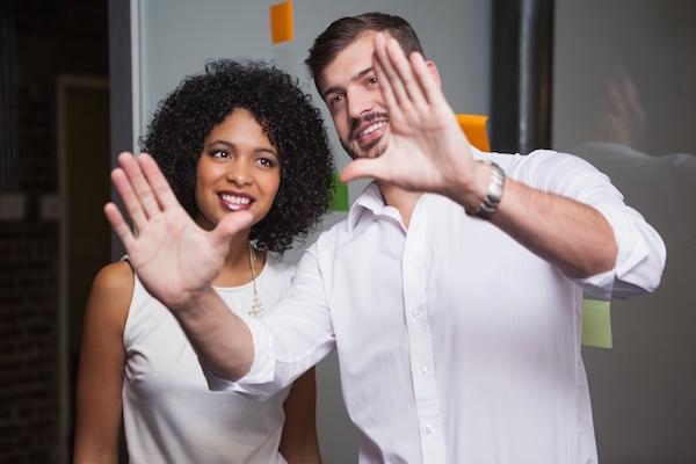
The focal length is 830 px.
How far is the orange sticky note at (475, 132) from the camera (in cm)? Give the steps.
Edges: (482, 114), (482, 151)
True size ~ 8.9 cm
Size in pixels = 151 - 114 = 37 px
Depth = focal length * true size / size in pixels = 830 * 8.9 / 37 = 199.6 cm
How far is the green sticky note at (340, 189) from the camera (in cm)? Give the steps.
Edges: (337, 172), (334, 211)
True size ~ 10.1 cm
Size in pixels = sqrt((337 - 334)**2 + (211 - 172)**2) = 39 px
Depth = focal length * true size / size in pixels = 830 * 10.1 / 39 = 214.9 cm
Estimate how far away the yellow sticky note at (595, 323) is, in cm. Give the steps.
Edges: (597, 300), (597, 347)
True size ~ 11.0 cm
Size in pixels = 347 - 300 = 47 px
Depth = focal length * true size / size in pixels = 830 * 11.0 / 47 = 194.3 cm
